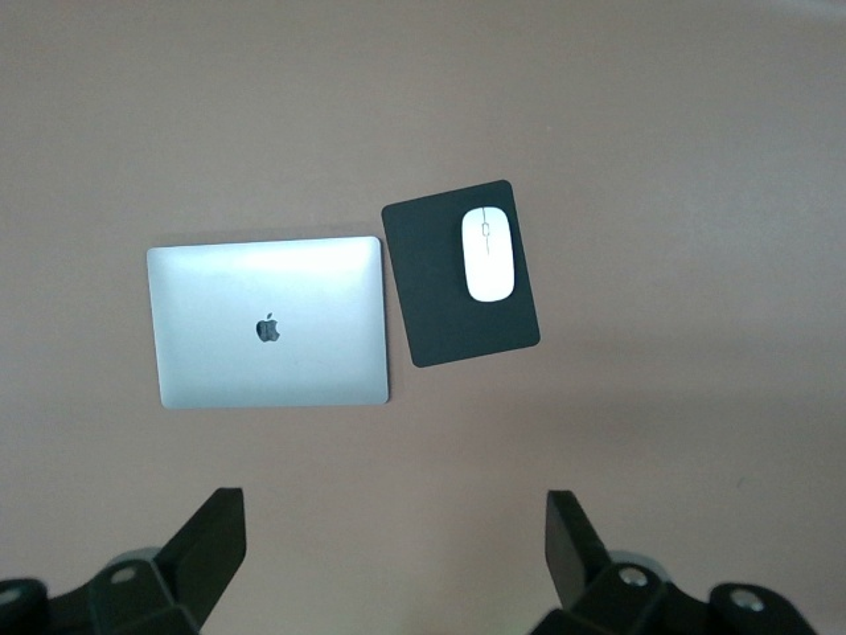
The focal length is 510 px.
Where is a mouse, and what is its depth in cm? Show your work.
Location: (485, 254)
Opposite edges: (483, 206), (493, 301)
Apparent size = √((493 - 483)² + (301 - 206)²) = 96 px
Real size ≈ 11.4 cm
Depth = focal length × real size / apparent size = 510 × 11.4 / 96 = 60.6 cm
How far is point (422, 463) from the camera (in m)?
0.672
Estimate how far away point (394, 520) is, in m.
0.683
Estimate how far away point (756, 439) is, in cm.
64.2
